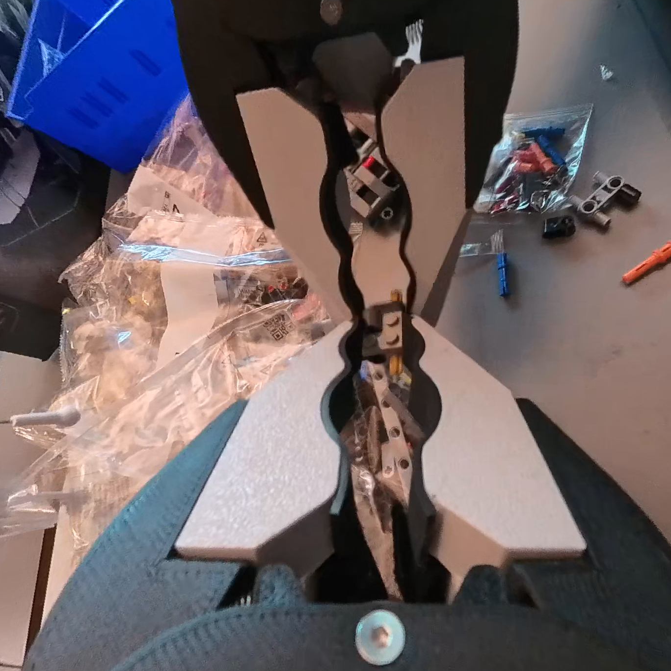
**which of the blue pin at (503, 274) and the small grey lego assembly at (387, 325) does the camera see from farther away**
blue pin

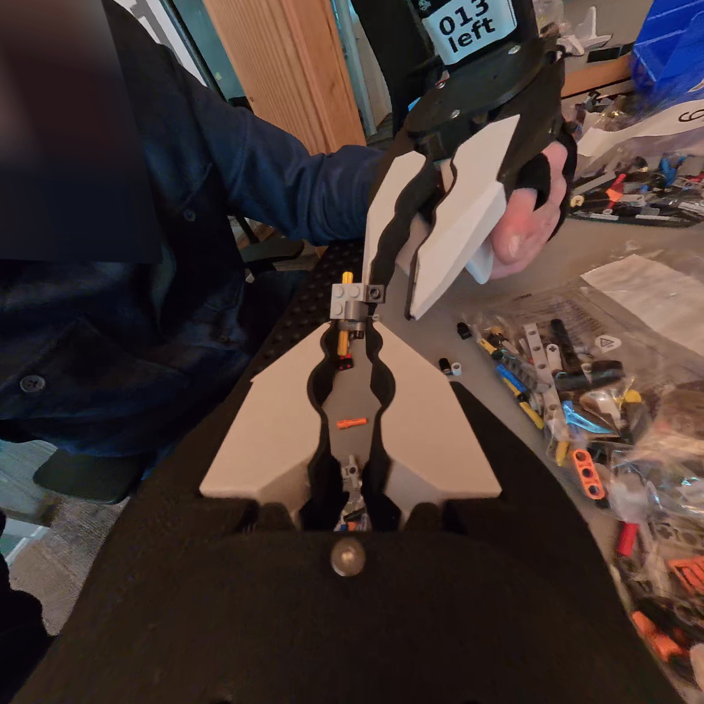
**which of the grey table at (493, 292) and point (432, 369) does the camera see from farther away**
grey table at (493, 292)

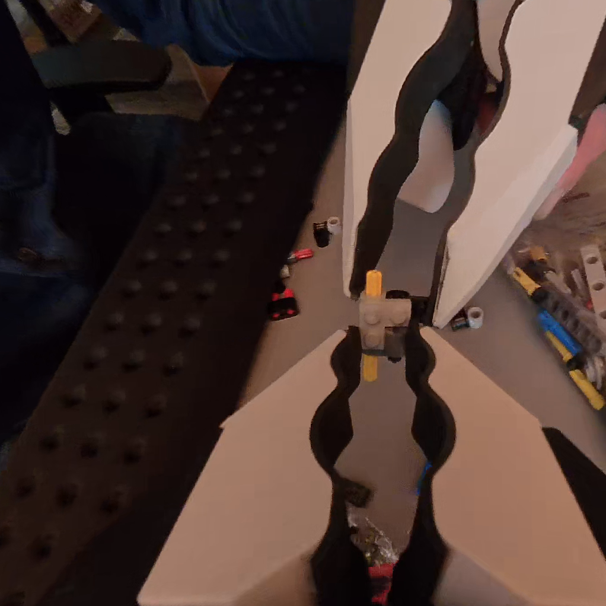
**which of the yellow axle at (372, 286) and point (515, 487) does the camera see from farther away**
yellow axle at (372, 286)

